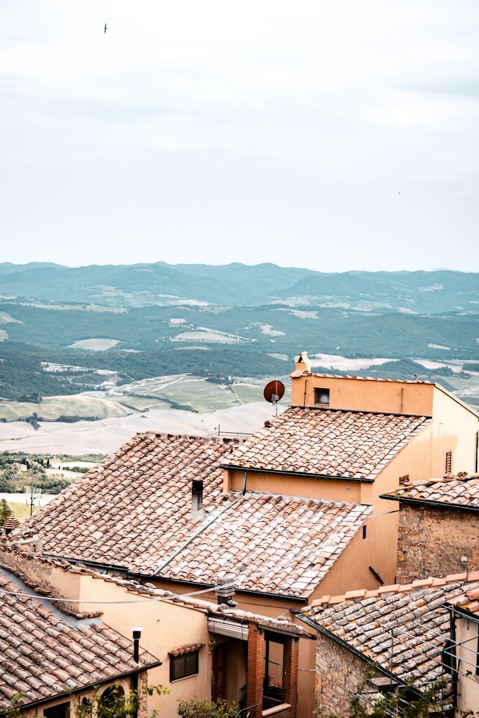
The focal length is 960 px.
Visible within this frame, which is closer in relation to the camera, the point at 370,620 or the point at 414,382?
the point at 370,620

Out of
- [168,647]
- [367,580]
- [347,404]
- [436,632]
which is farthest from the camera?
[347,404]

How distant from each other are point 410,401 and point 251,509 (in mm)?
4013

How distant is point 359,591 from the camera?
42.0 ft

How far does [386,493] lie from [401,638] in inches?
254

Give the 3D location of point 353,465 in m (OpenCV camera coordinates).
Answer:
(2.12, 2.00, 17.91)

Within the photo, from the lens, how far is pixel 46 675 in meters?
11.9

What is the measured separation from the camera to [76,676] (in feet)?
39.6

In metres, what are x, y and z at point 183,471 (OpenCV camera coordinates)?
(-1.20, 2.40, 20.47)

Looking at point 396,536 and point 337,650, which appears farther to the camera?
point 396,536

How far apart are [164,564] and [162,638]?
317cm

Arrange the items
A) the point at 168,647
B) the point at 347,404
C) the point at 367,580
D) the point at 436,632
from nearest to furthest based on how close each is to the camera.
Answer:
the point at 436,632
the point at 168,647
the point at 367,580
the point at 347,404

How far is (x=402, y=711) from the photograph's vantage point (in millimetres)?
8131

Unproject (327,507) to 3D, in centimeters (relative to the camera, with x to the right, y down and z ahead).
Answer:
(164, 276, 1790)

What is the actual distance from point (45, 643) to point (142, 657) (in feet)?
4.42

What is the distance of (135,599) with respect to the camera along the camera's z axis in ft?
46.3

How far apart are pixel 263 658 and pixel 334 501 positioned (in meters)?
4.27

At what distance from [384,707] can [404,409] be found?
12315mm

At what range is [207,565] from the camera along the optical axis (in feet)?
55.7

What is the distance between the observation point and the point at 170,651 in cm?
1429

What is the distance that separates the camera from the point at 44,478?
214 ft

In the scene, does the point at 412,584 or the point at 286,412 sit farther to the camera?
the point at 286,412

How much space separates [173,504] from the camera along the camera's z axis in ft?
63.4
